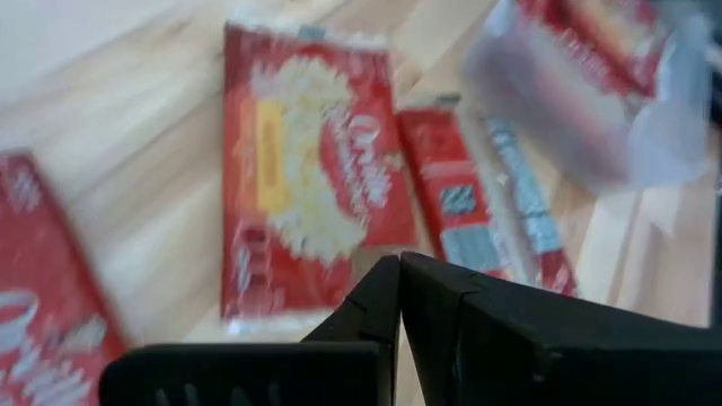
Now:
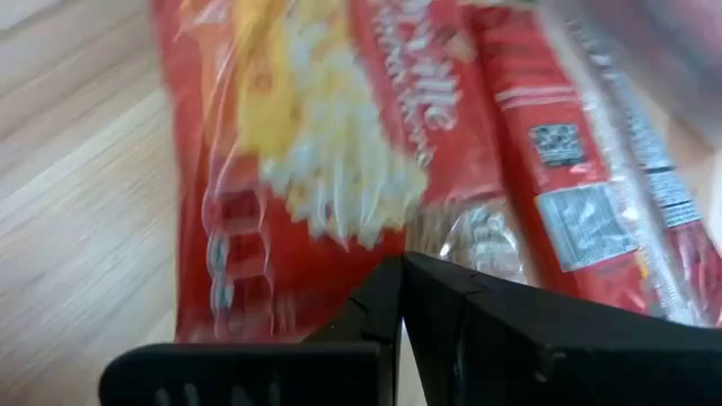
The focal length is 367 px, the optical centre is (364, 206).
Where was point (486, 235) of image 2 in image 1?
hidden
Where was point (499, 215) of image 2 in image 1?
hidden
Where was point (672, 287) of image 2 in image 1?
hidden
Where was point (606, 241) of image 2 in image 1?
hidden
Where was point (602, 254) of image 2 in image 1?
hidden
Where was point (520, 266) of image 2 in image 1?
hidden
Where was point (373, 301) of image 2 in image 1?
on the gripper
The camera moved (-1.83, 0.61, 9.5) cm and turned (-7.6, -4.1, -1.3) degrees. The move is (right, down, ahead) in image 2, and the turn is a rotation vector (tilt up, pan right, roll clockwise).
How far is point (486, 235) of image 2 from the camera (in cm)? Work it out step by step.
Match in image 1: hidden, so can't triangulate
Depth by eye ≈ 12.5 cm
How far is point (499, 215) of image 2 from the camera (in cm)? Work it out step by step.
Match in image 1: hidden, so can't triangulate
Depth by eye ≈ 13.0 cm
